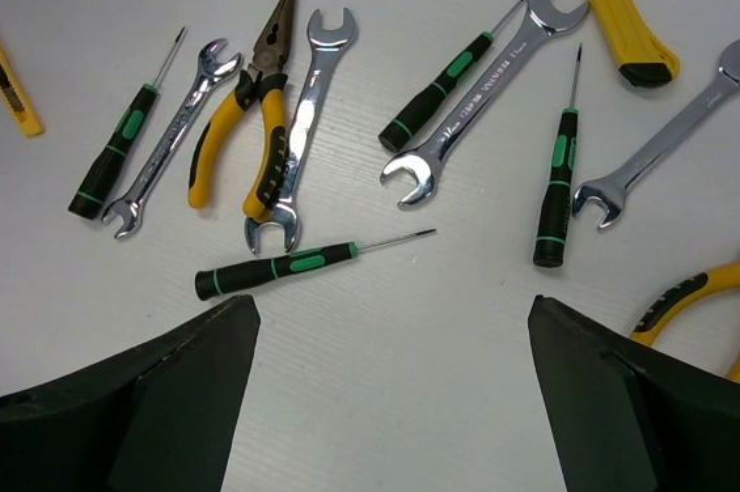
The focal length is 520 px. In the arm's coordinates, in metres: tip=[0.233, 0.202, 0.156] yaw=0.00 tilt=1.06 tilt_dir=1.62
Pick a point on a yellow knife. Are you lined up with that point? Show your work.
Yellow knife: pixel (618, 3)
Spot straight below the gripper: (418, 326)
Offset right in the image ≈ 0.127 m
Offset up in the image ≈ 0.196 m
Image right, in the arm's axes = (cos(yaw), sin(yaw)) = (cos(0.00), sin(0.00)) = (1.000, 0.000)
Image up, in the arm's axes = (-sin(yaw), cos(yaw)) = (0.000, 1.000)
Move = offset right × image right + offset up × image up = 0.127 × (1.000, 0.000) + 0.196 × (0.000, 1.000) = (0.127, 0.196) m
Target = tip + move = (0.233, 0.202) + (0.127, 0.196) = (0.360, 0.398) m
Length of the move = √(0.127² + 0.196²) = 0.234 m
Lined up (within 0.02 m)? 0.234 ≥ 0.02, so no
